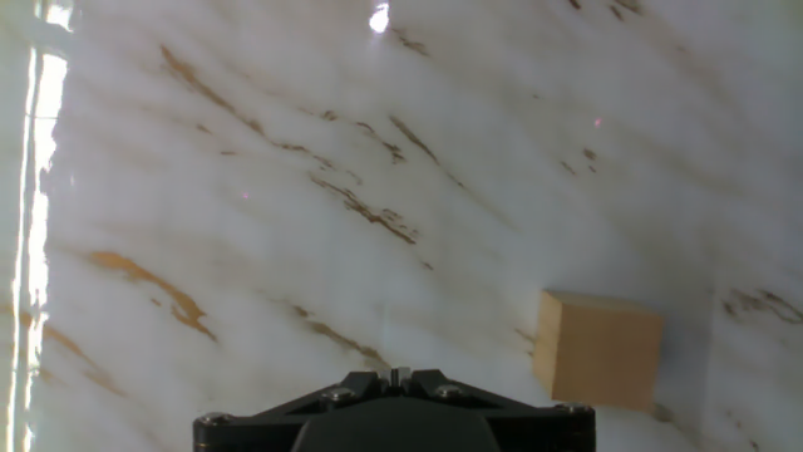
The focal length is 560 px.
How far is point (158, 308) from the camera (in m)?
0.410
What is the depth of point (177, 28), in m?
0.408
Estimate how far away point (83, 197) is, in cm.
41.2
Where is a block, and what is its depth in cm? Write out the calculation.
Pixel: (597, 334)
Edges: (534, 343), (659, 358)
Apparent size = √((659 − 534)² + (358 − 343)²) = 126 px
True size ≈ 7.8 cm
Depth = focal length × true size ÷ apparent size = 560 × 7.8 ÷ 126 = 34.7 cm
